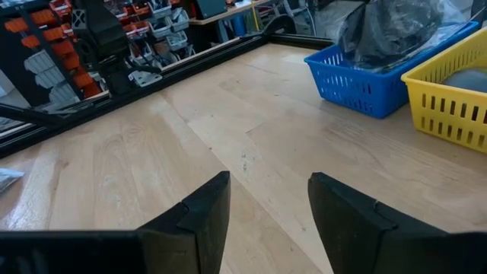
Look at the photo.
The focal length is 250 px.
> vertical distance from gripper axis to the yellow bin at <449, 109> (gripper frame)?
up 1.0 cm
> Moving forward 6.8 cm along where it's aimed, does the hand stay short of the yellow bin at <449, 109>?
yes
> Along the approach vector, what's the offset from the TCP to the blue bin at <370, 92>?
14.8 cm
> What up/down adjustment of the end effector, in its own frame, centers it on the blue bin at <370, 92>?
up 1.3 cm
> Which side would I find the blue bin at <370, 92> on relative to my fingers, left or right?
right
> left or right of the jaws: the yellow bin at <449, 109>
right
